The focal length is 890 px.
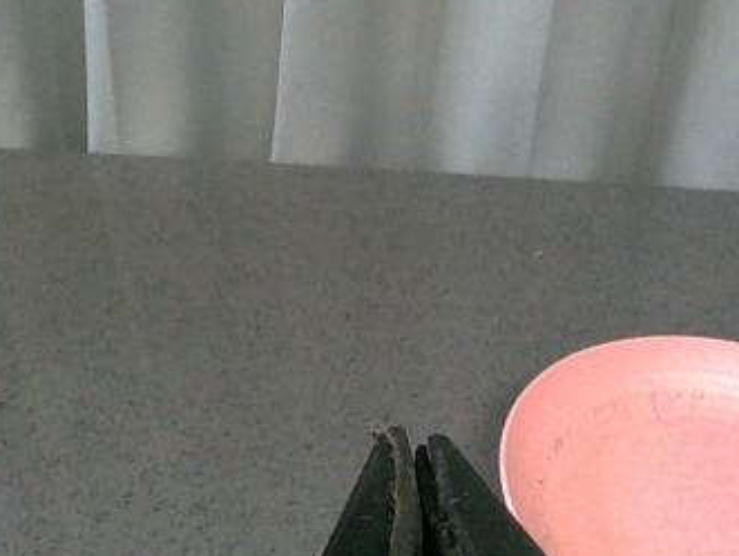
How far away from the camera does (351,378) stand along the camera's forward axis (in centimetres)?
50.1

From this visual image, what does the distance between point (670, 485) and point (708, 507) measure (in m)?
0.020

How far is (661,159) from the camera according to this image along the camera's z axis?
0.735 metres

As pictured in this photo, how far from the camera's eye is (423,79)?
27.70 inches

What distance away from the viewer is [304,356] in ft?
1.698

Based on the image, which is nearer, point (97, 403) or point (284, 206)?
point (97, 403)

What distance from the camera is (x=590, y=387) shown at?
47.5 cm

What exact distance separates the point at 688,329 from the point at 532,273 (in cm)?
10.6

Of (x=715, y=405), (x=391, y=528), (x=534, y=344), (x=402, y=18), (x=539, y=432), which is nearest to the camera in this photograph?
(x=391, y=528)

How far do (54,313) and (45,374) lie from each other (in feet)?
0.207

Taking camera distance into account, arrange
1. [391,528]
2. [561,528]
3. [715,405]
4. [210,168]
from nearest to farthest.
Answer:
[391,528] → [561,528] → [715,405] → [210,168]

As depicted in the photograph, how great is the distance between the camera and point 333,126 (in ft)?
2.343

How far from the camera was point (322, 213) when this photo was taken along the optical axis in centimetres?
67.0

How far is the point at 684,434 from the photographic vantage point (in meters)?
0.465

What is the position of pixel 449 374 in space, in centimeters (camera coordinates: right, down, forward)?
(4.5, 5.4, 50.8)

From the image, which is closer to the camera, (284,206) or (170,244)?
(170,244)

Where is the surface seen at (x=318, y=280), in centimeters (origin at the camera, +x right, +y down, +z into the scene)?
(-3.4, 0.1, 58.8)

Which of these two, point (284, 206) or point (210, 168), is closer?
point (284, 206)

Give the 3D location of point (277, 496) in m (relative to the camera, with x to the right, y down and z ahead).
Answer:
(-0.044, 0.104, 0.421)

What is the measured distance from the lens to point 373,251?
62.3 centimetres

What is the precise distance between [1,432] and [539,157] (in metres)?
0.459

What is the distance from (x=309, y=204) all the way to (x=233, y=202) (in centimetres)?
5.8
